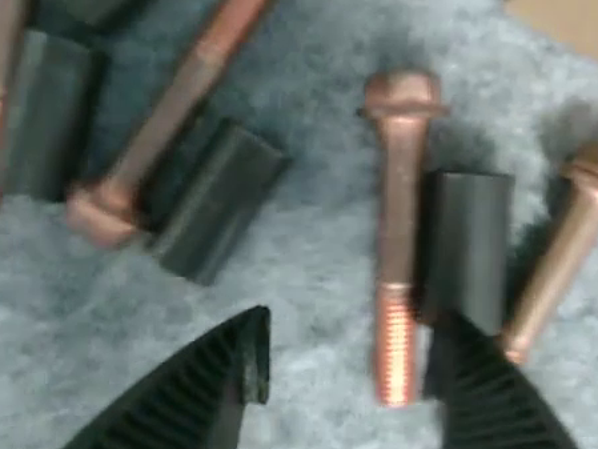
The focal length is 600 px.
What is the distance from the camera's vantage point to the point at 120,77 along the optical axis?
138mm

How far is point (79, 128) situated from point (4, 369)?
0.06m

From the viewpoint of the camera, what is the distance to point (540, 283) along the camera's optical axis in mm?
129

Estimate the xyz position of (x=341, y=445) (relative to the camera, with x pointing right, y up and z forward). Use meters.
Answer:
(0.010, -0.053, 0.145)

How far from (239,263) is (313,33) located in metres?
0.06

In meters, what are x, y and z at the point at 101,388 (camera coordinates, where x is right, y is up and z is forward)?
(-0.047, -0.039, 0.146)

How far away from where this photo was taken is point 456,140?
0.14 meters

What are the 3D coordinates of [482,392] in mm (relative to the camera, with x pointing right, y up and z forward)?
(30, -27, 98)

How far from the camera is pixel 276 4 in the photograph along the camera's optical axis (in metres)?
0.13

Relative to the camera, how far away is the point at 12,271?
144 millimetres

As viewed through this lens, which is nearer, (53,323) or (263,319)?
(263,319)

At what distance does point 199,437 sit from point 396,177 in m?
0.07

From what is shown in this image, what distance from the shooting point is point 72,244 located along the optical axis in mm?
143

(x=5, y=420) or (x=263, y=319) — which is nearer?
(x=263, y=319)

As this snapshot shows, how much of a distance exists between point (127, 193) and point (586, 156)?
0.10 m

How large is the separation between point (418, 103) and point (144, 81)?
62 millimetres

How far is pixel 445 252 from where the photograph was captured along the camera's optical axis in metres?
0.12

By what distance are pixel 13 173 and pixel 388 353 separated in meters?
0.09

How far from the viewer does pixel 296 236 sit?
0.458ft

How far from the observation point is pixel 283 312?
0.465 feet
